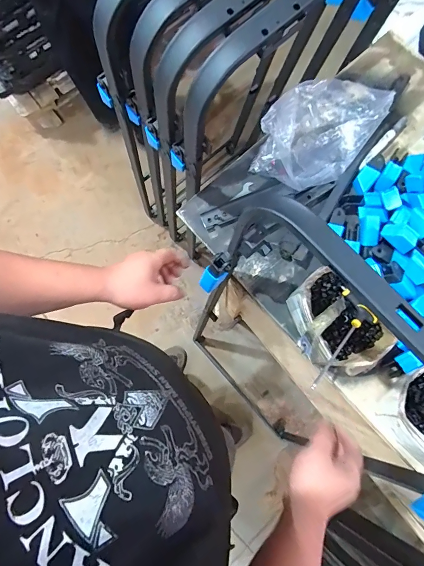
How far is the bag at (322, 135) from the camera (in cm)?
66.6
